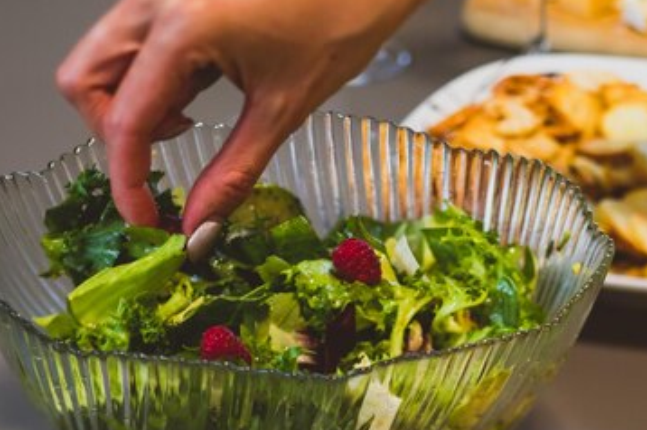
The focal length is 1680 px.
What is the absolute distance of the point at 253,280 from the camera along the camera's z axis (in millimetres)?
845

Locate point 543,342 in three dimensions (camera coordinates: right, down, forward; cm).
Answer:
(10, 6, 79)

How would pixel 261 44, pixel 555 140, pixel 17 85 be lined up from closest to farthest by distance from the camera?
pixel 261 44
pixel 555 140
pixel 17 85

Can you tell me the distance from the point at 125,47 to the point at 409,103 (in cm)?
58

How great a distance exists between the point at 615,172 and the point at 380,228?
0.80ft

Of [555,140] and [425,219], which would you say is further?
[555,140]

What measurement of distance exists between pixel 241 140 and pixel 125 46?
0.23ft

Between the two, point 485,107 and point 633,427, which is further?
point 485,107

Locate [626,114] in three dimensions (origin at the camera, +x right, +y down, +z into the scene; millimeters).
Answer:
(213, -71, 1178)

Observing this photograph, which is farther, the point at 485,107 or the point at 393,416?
the point at 485,107

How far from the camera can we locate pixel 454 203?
97cm

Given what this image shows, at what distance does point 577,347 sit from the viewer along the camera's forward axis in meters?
1.03

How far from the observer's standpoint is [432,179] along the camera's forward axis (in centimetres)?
98

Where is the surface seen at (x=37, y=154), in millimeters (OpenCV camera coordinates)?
(-213, -45, 1269)

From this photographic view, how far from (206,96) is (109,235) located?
0.43 m

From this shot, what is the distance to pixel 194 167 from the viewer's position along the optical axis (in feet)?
3.31

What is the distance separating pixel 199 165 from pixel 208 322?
221 millimetres

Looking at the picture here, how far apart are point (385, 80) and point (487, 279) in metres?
0.53

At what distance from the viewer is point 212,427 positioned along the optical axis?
0.77m

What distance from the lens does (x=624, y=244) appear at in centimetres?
105

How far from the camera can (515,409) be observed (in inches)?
32.5

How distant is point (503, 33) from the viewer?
1.46 metres

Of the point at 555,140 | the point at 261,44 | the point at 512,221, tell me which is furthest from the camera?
the point at 555,140
